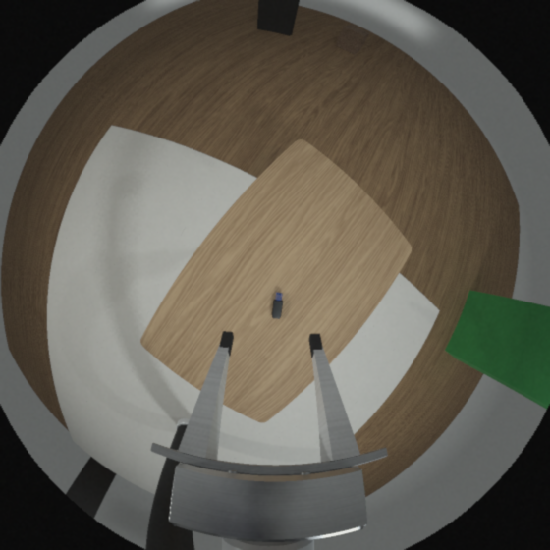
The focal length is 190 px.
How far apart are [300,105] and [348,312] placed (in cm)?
145.9

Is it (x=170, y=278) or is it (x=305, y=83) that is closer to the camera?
(x=170, y=278)

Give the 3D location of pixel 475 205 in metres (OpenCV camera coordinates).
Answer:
(2.414, -0.832, 1.221)

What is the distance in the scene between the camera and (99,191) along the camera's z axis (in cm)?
30.8

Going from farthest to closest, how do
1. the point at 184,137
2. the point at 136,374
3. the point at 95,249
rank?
the point at 184,137
the point at 136,374
the point at 95,249

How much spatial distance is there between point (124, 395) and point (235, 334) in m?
0.451

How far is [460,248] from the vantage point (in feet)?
4.009

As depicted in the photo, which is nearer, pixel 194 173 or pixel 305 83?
pixel 194 173

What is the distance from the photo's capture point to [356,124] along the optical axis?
103.4cm

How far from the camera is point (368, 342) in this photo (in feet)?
1.326

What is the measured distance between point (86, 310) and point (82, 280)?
0.281 ft

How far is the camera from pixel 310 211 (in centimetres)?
36.3

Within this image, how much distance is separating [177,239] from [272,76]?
168.3cm

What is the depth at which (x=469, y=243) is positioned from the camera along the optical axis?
1238 millimetres

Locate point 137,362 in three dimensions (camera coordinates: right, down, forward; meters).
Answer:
(-0.355, 0.226, 0.358)

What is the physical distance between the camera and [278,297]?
0.361 metres

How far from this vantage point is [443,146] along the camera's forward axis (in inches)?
44.08
